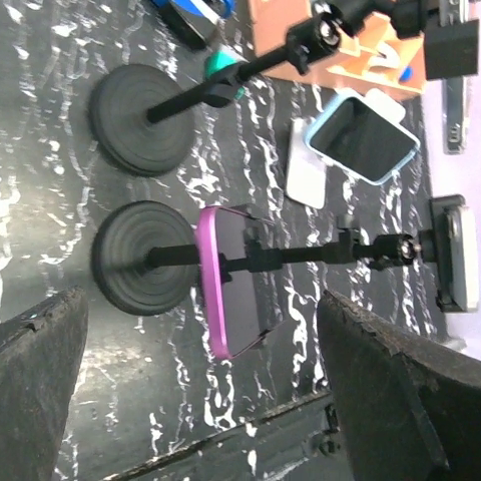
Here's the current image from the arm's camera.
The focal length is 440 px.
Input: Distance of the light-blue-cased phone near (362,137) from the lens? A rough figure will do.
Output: 50 centimeters.
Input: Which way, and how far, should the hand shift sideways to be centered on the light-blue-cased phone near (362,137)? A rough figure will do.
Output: 18 centimeters to the right.
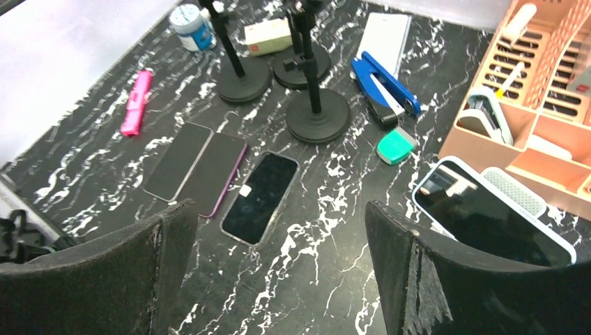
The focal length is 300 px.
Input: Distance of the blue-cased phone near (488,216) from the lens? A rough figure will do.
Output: 32 centimeters.
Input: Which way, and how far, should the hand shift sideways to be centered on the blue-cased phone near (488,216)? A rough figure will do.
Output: 21 centimeters to the right.
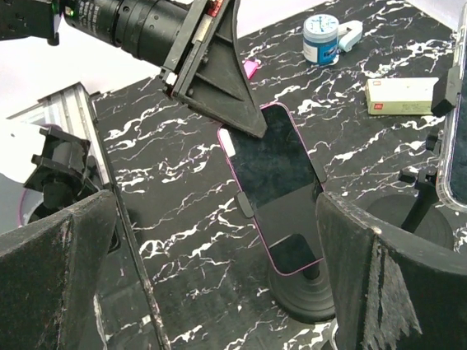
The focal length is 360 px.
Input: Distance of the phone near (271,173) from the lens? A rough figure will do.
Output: 32 centimeters.
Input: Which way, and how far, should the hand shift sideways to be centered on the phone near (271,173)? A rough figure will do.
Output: 4 centimeters to the right.
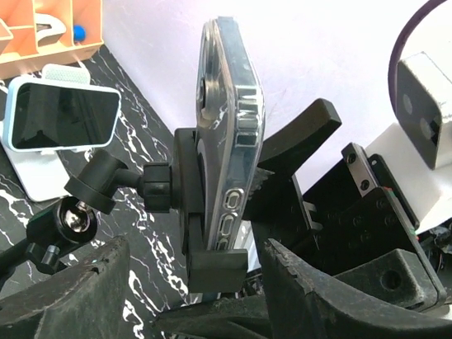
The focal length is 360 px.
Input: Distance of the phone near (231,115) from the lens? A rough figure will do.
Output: 10 centimeters.
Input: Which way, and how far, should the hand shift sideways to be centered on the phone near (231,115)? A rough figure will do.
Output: 1 centimeter to the right.
